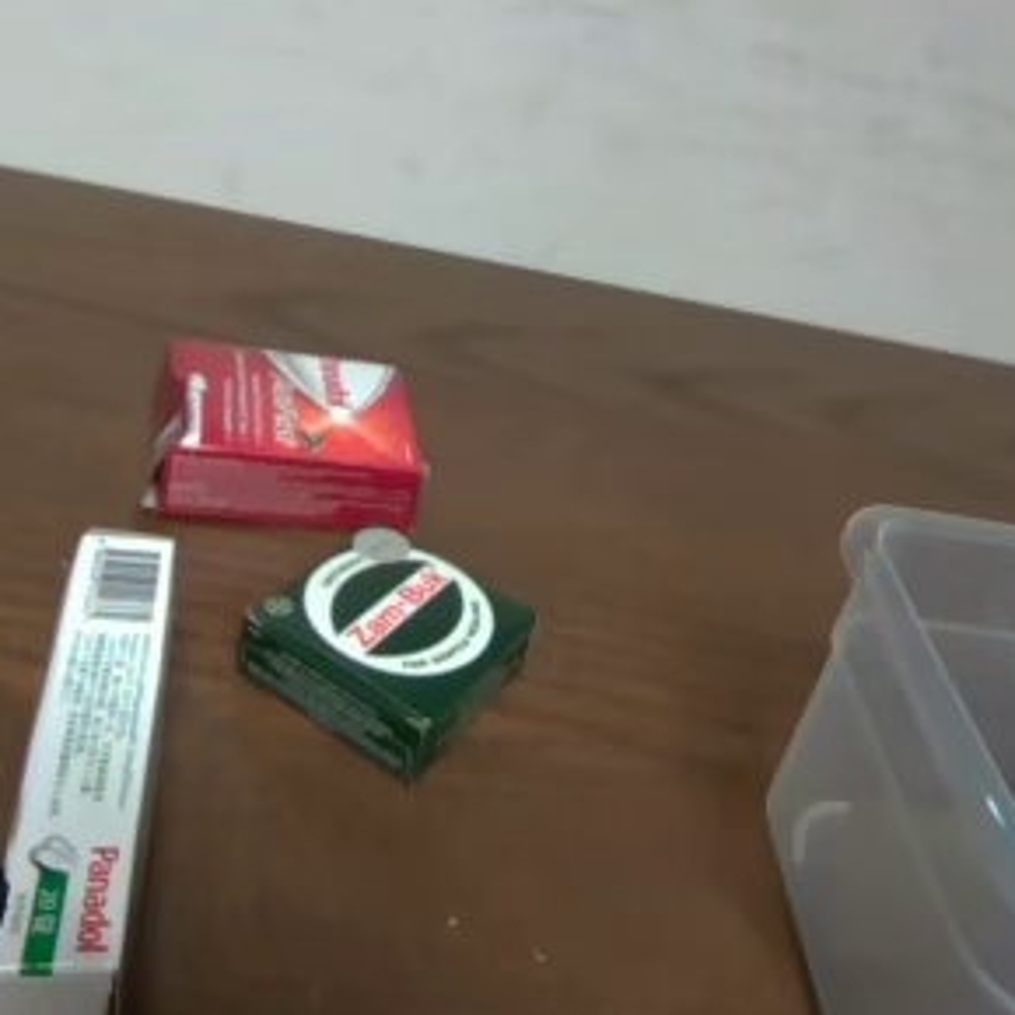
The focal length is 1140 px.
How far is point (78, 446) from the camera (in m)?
0.40
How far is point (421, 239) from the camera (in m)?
0.61
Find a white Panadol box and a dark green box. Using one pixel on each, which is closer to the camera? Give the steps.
White Panadol box: at (85, 789), depth: about 22.6 cm
Dark green box: at (386, 645), depth: about 31.9 cm
Compare the depths: 22.6 < 31.9
Closer to the camera: white Panadol box
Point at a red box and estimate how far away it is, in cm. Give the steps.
Location: (285, 425)
Opposite edges: (160, 425), (418, 446)
Size in pixels = sqrt((418 - 160)^2 + (446 - 425)^2) = 259 px
Actual size: about 8.7 cm
Depth = focal length * actual size / size in pixels = 1140 * 8.7 / 259 = 38.3 cm
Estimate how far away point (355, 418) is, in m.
0.40
